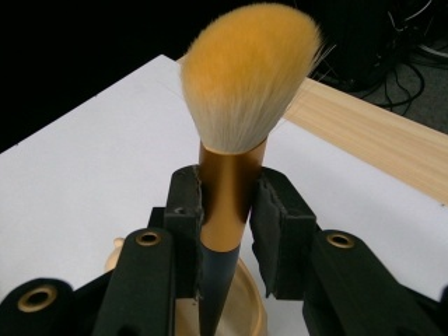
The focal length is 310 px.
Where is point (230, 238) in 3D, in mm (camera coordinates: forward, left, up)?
(106, -2, -25)

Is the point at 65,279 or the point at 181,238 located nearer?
the point at 181,238

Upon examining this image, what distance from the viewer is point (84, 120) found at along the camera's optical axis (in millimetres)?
395

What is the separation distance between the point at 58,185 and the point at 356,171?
0.312 m

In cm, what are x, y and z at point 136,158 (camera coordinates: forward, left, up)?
(33.6, 9.9, 1.0)

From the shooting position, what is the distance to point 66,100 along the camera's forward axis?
1.707ft

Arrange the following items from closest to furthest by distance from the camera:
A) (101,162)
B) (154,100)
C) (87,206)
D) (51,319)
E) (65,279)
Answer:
(51,319)
(65,279)
(87,206)
(101,162)
(154,100)

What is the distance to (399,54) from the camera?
1343 millimetres

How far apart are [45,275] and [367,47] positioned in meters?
1.299

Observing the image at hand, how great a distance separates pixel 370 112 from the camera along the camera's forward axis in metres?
0.368

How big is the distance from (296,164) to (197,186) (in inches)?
8.98

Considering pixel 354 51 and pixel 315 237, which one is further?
pixel 354 51

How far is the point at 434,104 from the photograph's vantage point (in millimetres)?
1269

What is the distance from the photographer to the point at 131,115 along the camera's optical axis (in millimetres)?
387

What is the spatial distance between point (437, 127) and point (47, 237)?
4.408 ft

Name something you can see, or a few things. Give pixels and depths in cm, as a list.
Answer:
- brush (234,147): 8.3 cm

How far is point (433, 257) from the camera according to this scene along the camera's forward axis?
0.778ft

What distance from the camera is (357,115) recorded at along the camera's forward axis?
0.368 metres
